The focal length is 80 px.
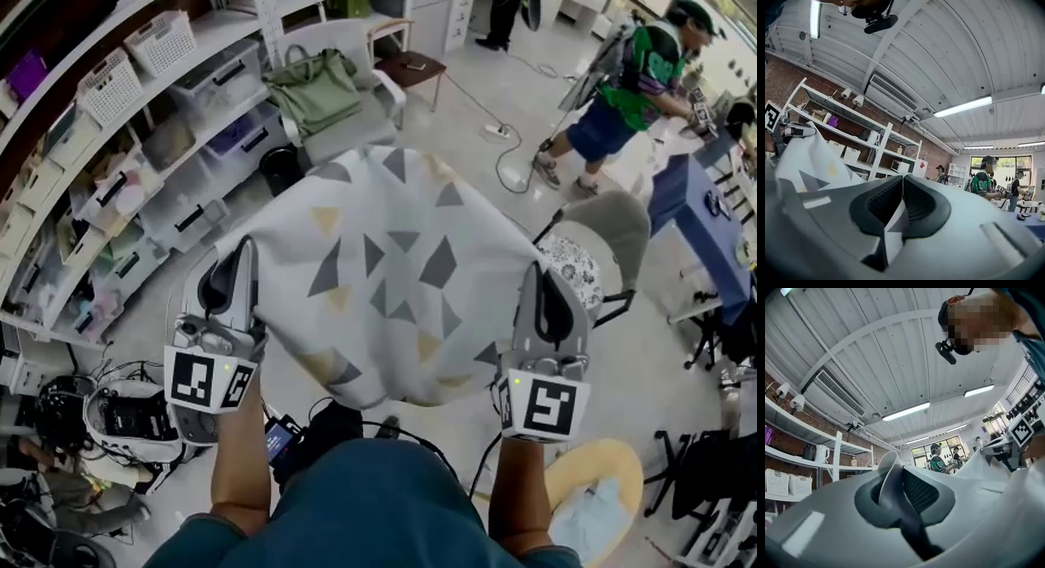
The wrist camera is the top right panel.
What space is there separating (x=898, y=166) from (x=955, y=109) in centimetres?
172.5

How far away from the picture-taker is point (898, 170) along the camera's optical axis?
180.9cm

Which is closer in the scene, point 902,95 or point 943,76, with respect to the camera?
point 943,76

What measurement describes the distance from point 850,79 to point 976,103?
10.003 ft

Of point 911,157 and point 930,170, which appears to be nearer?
point 911,157

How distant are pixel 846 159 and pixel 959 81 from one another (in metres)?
2.45

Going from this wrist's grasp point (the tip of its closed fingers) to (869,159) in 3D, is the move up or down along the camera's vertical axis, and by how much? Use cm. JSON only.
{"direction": "down", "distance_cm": 43.6}

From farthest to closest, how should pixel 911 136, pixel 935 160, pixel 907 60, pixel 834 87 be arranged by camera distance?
pixel 935 160 > pixel 911 136 > pixel 834 87 > pixel 907 60

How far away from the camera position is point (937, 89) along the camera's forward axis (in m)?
1.53

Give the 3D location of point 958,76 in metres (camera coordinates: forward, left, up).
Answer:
(1.097, -0.961, 1.136)

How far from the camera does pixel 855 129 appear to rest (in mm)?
1831

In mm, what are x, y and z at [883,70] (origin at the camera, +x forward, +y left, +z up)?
(1408, 460, 1471)

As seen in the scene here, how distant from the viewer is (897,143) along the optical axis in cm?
252.9

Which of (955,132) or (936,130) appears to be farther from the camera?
(936,130)

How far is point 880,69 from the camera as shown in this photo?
139.0cm

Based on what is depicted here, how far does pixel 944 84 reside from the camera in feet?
4.49

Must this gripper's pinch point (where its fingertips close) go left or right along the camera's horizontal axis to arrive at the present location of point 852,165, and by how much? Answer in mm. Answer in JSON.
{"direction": "left", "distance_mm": 872}

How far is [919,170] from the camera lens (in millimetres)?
2186

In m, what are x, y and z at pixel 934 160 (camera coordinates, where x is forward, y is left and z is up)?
(3.691, -1.366, -0.990)

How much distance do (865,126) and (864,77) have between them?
126.8cm

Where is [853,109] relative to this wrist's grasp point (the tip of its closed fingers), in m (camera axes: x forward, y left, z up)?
(1.264, 0.983, 0.627)

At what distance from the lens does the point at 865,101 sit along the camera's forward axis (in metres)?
2.01

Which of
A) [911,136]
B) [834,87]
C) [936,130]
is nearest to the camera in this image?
[834,87]

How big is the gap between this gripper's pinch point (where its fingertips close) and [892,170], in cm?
198.3

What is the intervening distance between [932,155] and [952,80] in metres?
3.03

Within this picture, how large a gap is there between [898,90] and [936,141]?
2663 mm

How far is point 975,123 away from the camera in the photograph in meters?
2.10
